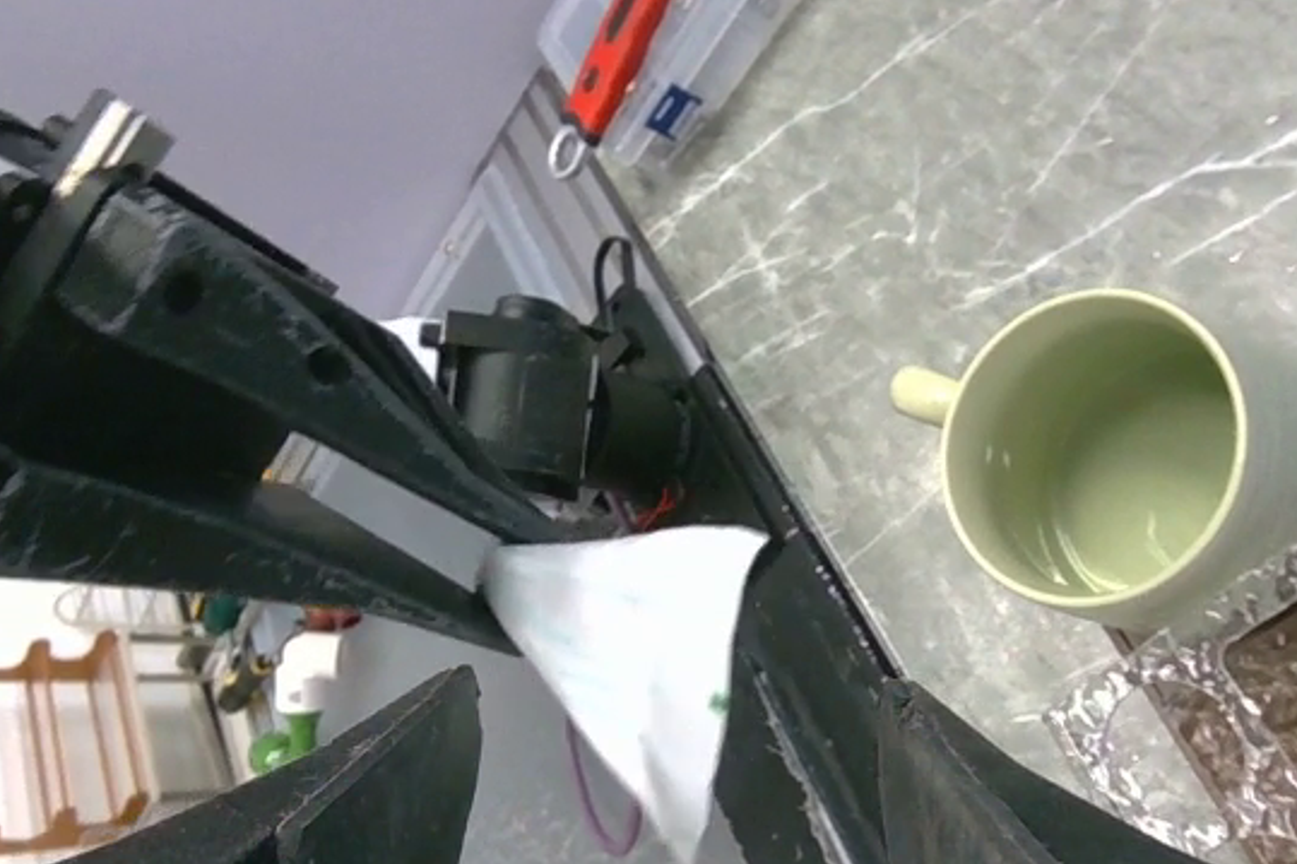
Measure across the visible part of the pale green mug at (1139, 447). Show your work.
Real span ~ 9.4 cm
Edges: (1066, 297), (1212, 595)
Span in the image = sqrt((1212 - 1066)**2 + (595 - 297)**2) = 332 px
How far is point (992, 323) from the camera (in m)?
0.447
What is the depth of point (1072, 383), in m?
0.345
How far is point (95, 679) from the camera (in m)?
2.649
